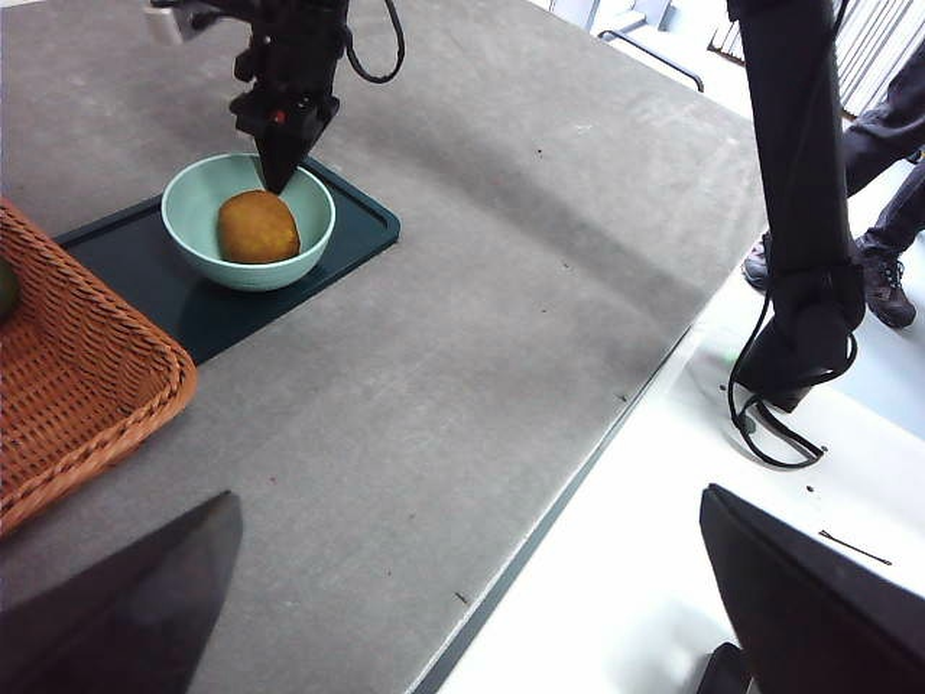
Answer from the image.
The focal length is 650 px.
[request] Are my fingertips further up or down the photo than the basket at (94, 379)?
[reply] down
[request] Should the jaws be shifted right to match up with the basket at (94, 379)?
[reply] no
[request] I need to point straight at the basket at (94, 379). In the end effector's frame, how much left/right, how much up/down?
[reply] 24.5cm left / 9.7cm down
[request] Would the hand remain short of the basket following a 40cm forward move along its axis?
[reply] no
